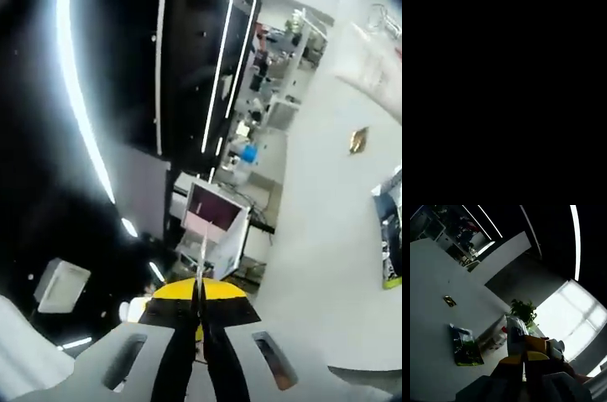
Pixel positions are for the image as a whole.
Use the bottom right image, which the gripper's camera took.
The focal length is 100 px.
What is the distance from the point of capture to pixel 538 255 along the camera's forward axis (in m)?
3.283

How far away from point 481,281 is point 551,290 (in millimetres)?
2269

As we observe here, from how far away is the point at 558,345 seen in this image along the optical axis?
21.7 cm

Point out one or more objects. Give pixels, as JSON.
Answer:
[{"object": "table", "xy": [410, 316]}]

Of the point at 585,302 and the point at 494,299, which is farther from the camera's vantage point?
the point at 585,302

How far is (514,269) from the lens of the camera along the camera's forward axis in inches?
144.35

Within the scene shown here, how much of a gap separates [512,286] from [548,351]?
3235 mm

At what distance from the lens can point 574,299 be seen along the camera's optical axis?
224.6 centimetres

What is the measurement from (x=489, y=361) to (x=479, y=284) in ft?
3.186

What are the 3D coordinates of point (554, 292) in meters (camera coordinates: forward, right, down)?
(2.613, 1.384, -0.351)

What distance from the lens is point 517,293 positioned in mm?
3164

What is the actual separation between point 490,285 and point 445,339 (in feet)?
12.270

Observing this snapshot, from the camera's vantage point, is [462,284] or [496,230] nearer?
[462,284]

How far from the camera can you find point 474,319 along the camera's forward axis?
1.595ft

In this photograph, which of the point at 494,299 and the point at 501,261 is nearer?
the point at 494,299

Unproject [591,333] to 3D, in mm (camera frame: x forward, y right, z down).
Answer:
(1628, 2062, 758)

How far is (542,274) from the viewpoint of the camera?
3040 millimetres

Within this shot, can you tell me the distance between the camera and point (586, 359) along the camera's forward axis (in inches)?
55.07
